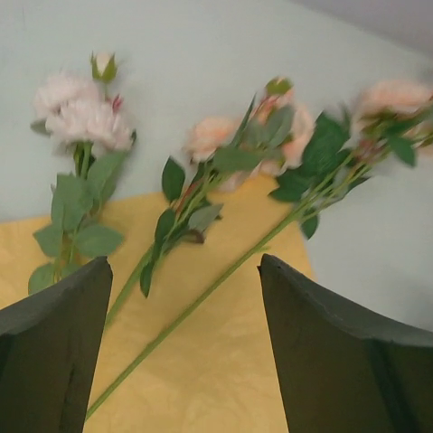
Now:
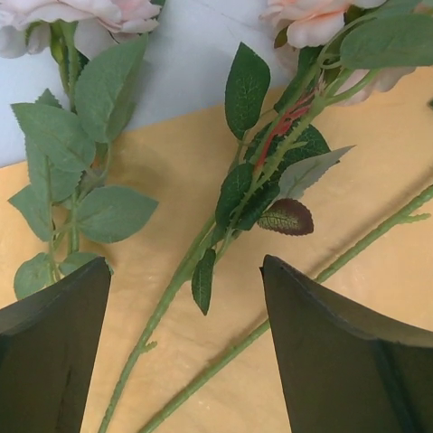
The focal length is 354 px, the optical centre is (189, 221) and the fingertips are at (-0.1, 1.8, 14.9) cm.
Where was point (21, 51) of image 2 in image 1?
[63, 154]
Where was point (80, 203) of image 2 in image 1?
[77, 235]
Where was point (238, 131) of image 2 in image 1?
[168, 198]
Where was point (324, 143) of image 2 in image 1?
[210, 203]
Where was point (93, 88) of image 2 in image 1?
[97, 171]
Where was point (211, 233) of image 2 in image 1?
[153, 248]
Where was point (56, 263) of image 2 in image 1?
[58, 269]
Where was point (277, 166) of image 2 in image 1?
[187, 214]
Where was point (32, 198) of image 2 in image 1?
[48, 231]
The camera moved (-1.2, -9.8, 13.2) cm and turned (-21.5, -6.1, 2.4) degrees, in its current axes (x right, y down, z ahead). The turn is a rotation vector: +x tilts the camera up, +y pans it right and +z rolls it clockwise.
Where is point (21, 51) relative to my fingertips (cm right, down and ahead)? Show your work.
In image 1: (63, 154)
Lens distortion: small
Without the rotation = (63, 154) rotated by (21.5, 6.1, -2.4) degrees = (83, 9)
Disparity in x = 83 - 21 = 62 px
Pixels from centre = 83 - 189 = -106 px
Depth = (focal length · move right - pixels from centre · move ahead) / disparity = (354 · (-1.2) - (-106) · 13.2) / 62 = (-424.8 - (-1399.2)) / 62 = 974.4 / 62 = 15.7 cm
Right of the camera ≈ -7.5 cm
Down from the camera ≈ -7.7 cm
From the fingertips = (right, down, depth) - fingertips = (-7.5, -7.7, 15.7) - (-0.1, 1.8, 14.9) = (-7.4, -9.5, 0.8) cm
Between the fingers? no
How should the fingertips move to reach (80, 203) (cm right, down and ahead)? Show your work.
In image 1: (77, 235)
Lens distortion: small
Without the rotation = (77, 235) rotated by (21.5, 6.1, -2.4) degrees = (111, 103)
Disparity in y = 103 - 203 = -100 px
Pixels from centre = 103 - 221 = -118 px
Depth = (focal length · move down - pixels from centre · move ahead) / disparity = (354 · (-9.8) - (-118) · 13.2) / (-100) = (-3469.2 - (-1557.6)) / (-100) = -1911.6 / (-100) = 19.1 cm
Right of the camera = (x - centre x) · depth / focal length = (80 - 189) · 19.1 / 354 = -5.9 cm
Down from the camera = (y - centre y) · depth / focal length = (203 - 221) · 19.1 / 354 = -1.0 cm
From the fingertips = (right, down, depth) - fingertips = (-5.9, -1.0, 19.1) - (-0.1, 1.8, 14.9) = (-5.8, -2.8, 4.2) cm
Between the fingers? no
